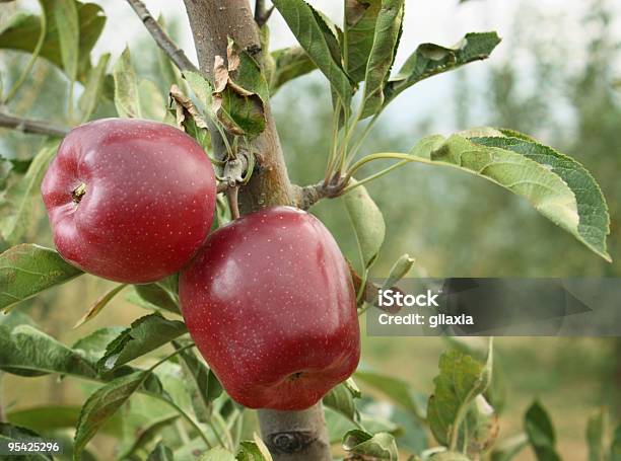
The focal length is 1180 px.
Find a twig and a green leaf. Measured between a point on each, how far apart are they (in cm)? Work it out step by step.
Twig: pixel (319, 193), depth ≈ 54.6 cm
Green leaf: pixel (531, 179), depth ≈ 45.7 cm
Gap across the image ≈ 8.2 cm
Depth gap = 54.6 - 45.7 = 8.9 cm
Distance = sqrt(gap across the image^2 + depth gap^2) = sqrt(8.2^2 + 8.9^2) = 12.1 cm
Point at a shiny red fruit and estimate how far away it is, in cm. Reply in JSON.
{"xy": [273, 310], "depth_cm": 48.7}
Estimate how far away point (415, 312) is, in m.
0.587
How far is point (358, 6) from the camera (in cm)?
51.5
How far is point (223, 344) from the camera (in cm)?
49.5
